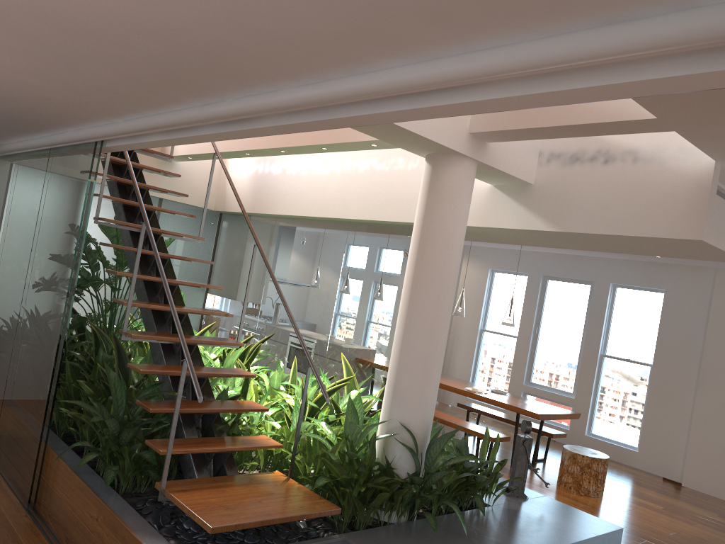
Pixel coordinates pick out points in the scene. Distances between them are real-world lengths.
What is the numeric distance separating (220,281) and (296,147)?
277 centimetres

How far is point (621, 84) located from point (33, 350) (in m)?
3.98

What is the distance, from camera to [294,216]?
6306mm

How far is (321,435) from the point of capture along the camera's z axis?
4.44 meters

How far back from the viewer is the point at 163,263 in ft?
14.7

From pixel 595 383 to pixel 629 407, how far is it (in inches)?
21.0

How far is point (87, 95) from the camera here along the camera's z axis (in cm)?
292

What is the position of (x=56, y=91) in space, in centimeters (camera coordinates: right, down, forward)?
(-143, -85, 295)

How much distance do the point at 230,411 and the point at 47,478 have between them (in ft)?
4.03

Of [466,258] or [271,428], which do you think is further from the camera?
[466,258]

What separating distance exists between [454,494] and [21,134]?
3918 mm

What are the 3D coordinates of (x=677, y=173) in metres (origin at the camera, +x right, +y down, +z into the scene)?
(1.79, -0.56, 3.57)

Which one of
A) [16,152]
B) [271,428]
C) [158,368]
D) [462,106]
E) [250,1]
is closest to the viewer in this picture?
[250,1]

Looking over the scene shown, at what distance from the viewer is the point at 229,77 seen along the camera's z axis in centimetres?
223

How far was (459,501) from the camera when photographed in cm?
411

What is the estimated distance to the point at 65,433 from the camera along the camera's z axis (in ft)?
14.2

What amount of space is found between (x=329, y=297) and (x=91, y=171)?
2.57m

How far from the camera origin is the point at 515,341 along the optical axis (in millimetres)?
9753

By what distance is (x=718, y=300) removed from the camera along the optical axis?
7.55 m

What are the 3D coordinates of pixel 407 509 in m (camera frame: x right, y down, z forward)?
(0.26, 1.39, 3.66)

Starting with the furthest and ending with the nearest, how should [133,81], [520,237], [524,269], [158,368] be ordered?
[524,269] → [520,237] → [158,368] → [133,81]

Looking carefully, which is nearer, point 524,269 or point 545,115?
point 545,115

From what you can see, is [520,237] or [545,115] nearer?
[545,115]
